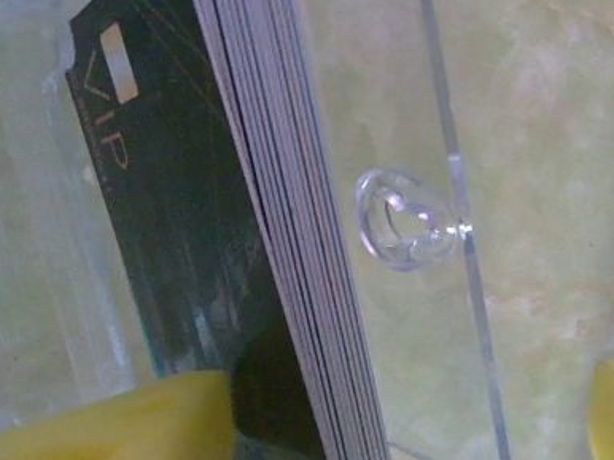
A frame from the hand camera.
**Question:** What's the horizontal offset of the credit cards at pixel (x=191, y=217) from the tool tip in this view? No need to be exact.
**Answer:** left by 3 centimetres

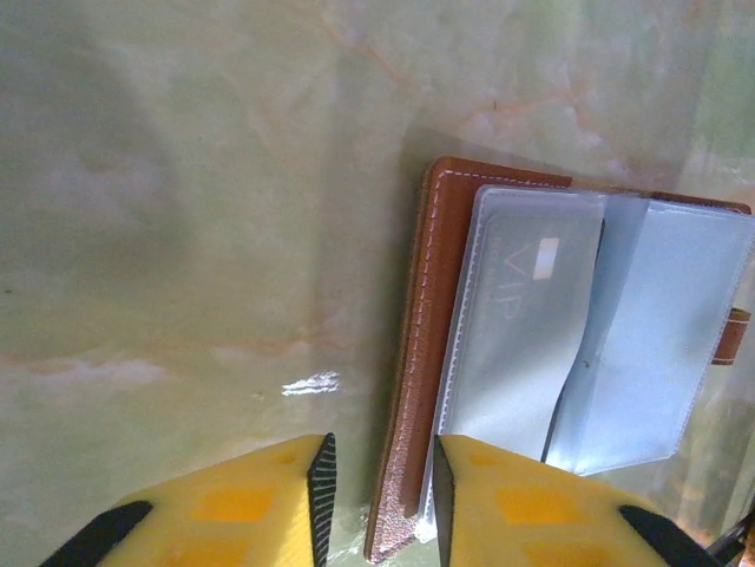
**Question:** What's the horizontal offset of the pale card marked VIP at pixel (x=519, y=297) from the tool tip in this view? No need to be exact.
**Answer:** right by 3 centimetres

